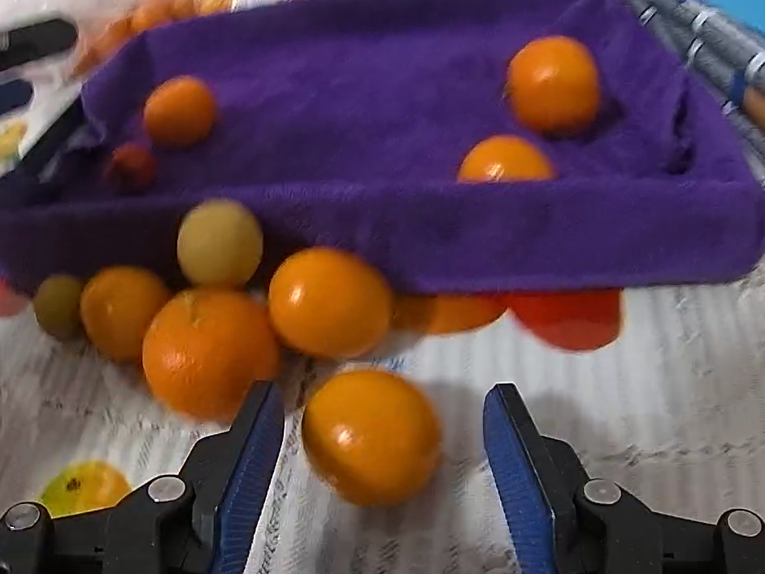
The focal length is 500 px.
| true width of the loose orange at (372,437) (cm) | 3.4 |
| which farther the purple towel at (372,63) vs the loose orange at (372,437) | purple towel |
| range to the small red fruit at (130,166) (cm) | 21.1 |
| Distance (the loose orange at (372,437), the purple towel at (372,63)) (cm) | 23.1 |
